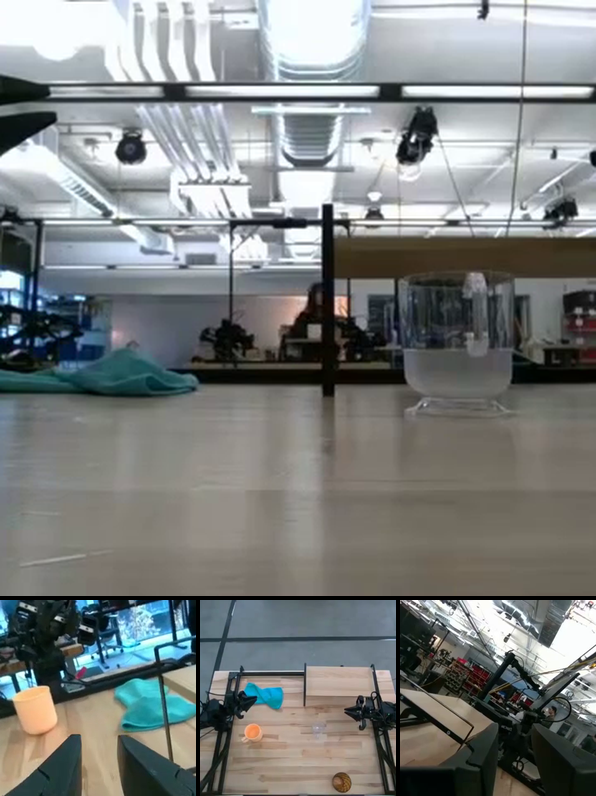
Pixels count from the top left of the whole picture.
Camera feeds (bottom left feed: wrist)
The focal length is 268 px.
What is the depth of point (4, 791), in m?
0.426
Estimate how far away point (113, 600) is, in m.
3.864
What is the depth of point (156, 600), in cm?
387.8
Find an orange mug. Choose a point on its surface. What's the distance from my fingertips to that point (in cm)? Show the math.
Where the fingertips would meet: at (106, 746), depth ≈ 10.9 cm
Orange mug: at (35, 709), depth ≈ 57.1 cm
Forward = object depth - fingertip depth = 57.1 - 10.9 = 46.2 cm
Right of the fingertips ≈ -10.7 cm
Down from the fingertips ≈ 0.1 cm
Total distance = √(forward² + right² + down²) = √(46.2² + (-10.7)² + 0.1²) = 47.4 cm
